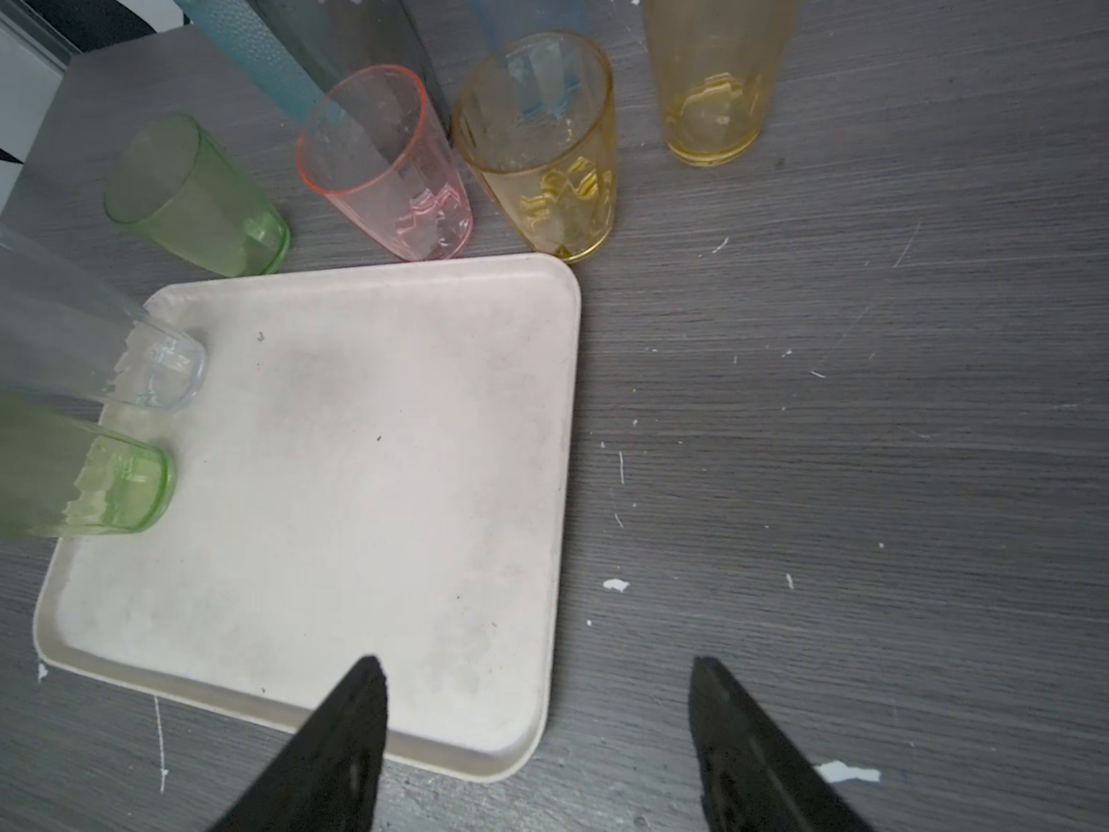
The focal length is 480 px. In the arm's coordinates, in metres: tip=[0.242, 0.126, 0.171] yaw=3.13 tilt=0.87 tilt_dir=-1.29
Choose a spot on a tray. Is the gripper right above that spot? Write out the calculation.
Tray: at (326, 492)
Spot straight below the gripper: (656, 630)
Error right in the picture ~ -0.201 m
Error up in the picture ~ 0.071 m
Picture right, in the arm's axes = (cos(yaw), sin(yaw)) = (cos(3.13), sin(3.13)) = (-1.000, 0.012)
Picture up, in the arm's axes = (-sin(yaw), cos(yaw)) = (-0.012, -1.000)
Move = error right * picture right + error up * picture up = -0.201 * (-1.000, 0.012) + 0.071 * (-0.012, -1.000) = (0.200, -0.073) m
Target = tip + move = (0.242, 0.126) + (0.200, -0.073) = (0.442, 0.053) m
Distance to move = sqrt(0.200**2 + (-0.073)**2) = 0.213 m
Lined up (within 0.02 m)? 0.213 >= 0.02, so no
